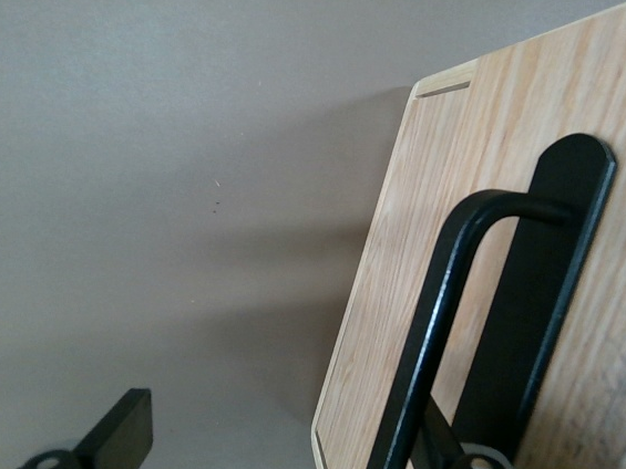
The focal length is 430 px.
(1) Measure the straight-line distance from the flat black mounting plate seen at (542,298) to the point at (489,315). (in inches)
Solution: 1.1 inches
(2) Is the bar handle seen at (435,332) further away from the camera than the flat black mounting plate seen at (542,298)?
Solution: no
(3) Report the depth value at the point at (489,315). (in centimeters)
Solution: 16.4 centimeters
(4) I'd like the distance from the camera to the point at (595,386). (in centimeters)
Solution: 12.1 centimeters
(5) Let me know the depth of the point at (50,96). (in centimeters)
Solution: 31.9 centimeters
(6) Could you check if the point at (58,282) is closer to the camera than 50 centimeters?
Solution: yes
